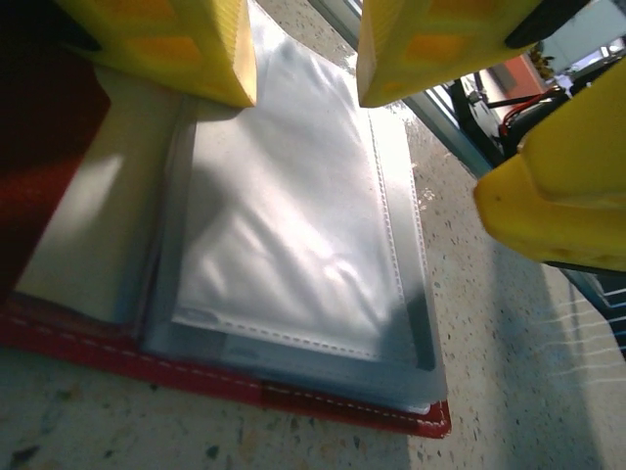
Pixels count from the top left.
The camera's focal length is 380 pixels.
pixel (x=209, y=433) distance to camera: 0.062m
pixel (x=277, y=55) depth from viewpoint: 0.107m
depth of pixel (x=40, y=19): 0.055m
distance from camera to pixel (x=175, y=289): 0.060m
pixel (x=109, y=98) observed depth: 0.069m
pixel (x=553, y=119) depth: 0.076m
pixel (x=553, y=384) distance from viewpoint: 0.206m
